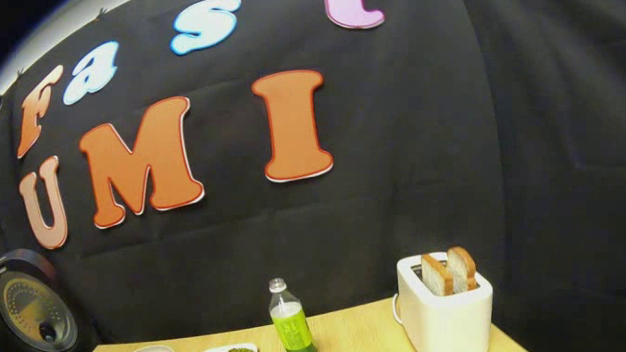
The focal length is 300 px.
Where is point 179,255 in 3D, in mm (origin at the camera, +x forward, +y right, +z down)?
(718, -372, 213)

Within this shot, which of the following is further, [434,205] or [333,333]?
[434,205]

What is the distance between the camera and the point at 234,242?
0.733 meters

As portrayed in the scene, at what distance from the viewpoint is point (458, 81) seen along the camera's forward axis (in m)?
0.746

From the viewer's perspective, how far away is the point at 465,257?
0.394 metres

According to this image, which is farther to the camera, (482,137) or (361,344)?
(482,137)

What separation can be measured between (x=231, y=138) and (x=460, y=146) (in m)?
0.608

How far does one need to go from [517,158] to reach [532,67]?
0.311 m

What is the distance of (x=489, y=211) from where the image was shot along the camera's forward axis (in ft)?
2.508

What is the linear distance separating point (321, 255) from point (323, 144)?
0.324 meters

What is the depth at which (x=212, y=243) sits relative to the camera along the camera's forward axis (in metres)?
0.727

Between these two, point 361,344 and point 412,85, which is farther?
point 412,85

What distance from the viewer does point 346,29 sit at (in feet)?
2.403

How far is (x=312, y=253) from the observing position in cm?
74.8

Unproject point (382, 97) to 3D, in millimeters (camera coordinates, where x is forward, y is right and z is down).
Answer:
(743, 169, -239)

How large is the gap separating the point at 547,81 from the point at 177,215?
102.5 cm

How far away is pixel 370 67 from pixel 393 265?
2.043 ft

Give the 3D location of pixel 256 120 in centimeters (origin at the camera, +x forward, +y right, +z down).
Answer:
(73.1, -14.4, -16.1)

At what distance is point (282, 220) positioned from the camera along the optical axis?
741 mm

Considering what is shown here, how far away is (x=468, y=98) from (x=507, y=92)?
122 mm

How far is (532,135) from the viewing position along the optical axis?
62.2 cm
